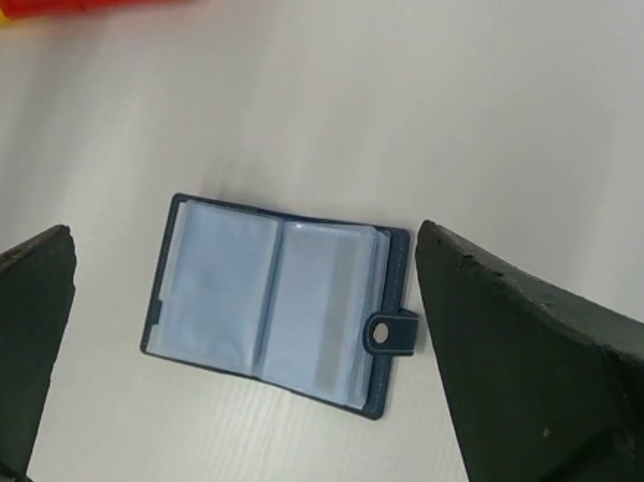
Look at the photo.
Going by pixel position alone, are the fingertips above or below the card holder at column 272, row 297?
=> above
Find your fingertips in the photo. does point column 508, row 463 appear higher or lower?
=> lower
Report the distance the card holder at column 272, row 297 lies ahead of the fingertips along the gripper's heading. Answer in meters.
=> 0.080 meters
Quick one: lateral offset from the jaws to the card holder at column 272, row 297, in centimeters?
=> right by 1.1 centimeters
